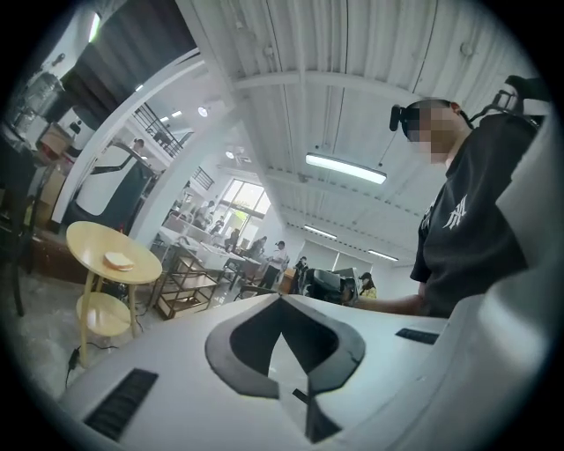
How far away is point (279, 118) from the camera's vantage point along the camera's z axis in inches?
64.94

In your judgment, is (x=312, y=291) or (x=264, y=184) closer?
(x=312, y=291)

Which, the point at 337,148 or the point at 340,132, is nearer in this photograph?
the point at 340,132

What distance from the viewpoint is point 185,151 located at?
1.20m

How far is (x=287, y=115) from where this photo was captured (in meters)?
1.57

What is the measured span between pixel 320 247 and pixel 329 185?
2.54 meters

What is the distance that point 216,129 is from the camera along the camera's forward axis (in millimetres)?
1326

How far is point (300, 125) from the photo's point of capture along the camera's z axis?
1.65 meters

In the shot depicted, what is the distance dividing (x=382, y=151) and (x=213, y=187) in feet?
18.14

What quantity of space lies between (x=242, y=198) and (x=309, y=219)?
8.440ft

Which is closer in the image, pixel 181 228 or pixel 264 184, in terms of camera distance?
pixel 181 228

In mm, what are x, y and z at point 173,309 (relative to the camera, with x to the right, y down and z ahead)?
(-1051, 812, 944)

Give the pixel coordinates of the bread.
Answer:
(118, 261)

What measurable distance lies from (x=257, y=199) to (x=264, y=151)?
2493mm

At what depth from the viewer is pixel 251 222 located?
15.530 feet

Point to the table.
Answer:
(88, 243)

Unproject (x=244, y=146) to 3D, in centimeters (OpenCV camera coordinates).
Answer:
(-67.9, -143.4, 215.9)

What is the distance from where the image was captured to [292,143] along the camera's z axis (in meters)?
2.02

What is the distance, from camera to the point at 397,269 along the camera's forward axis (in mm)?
3890
